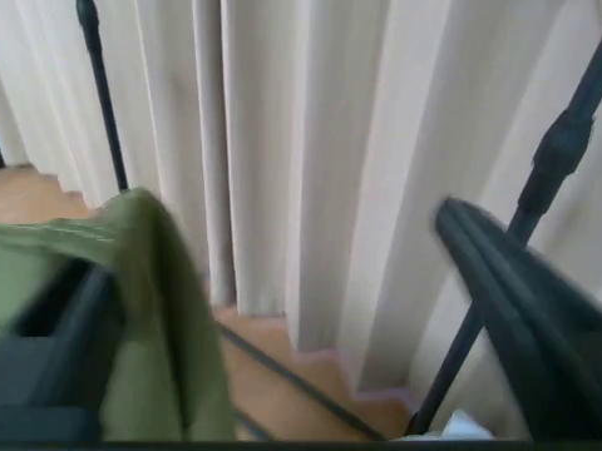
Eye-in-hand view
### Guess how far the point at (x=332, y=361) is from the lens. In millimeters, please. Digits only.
1021

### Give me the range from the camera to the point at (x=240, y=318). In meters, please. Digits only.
1.106

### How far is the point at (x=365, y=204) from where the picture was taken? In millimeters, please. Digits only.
778

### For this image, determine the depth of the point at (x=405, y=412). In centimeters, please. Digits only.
94.3

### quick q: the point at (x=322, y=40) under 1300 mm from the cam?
Yes

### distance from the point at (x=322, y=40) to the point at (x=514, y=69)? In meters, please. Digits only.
0.271

